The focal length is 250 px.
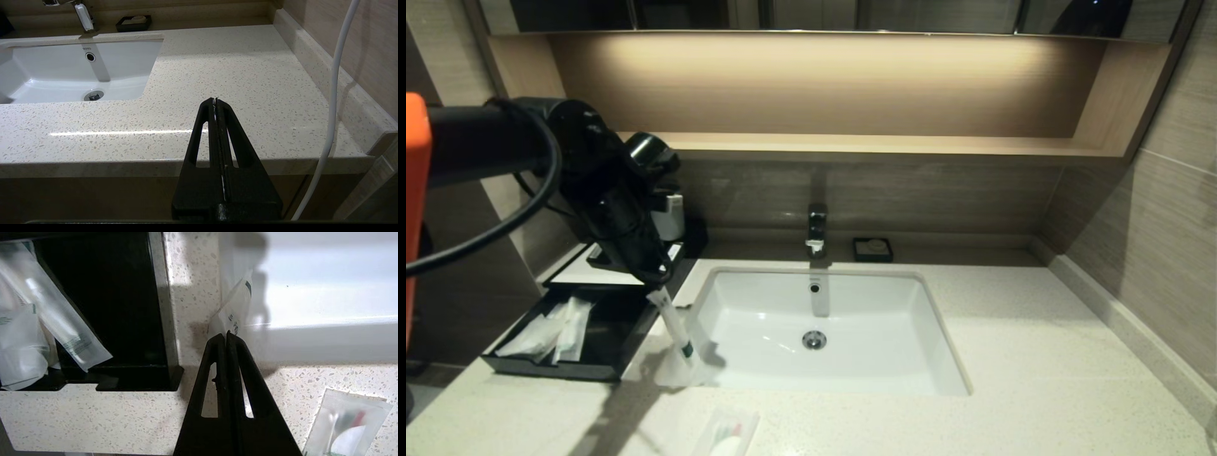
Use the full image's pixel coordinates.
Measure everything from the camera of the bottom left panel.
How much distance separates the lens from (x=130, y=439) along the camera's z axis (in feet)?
1.062

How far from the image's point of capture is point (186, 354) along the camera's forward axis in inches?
10.72

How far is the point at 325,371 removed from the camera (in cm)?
25.5

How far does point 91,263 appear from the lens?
0.792 ft

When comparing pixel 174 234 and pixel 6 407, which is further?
pixel 6 407

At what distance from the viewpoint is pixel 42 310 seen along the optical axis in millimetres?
244

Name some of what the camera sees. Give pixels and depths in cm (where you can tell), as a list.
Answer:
- long slim translucent packet (234, 308)
- flat pouch (347, 428): 26.5 cm

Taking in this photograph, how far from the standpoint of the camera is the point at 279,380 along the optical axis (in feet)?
0.871

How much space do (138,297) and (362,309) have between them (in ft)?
0.835

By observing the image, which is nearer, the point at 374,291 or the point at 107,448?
the point at 374,291

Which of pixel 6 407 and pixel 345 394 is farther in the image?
pixel 6 407

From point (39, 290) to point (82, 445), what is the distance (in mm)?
217

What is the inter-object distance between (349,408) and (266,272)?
0.175 metres

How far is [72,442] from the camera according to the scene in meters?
0.338

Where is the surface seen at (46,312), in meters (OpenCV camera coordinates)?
(-0.150, -0.031, 0.245)

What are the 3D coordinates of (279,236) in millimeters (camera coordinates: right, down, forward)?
(83, -110, 253)

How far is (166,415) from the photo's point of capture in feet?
0.993

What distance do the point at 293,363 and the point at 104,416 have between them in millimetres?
242
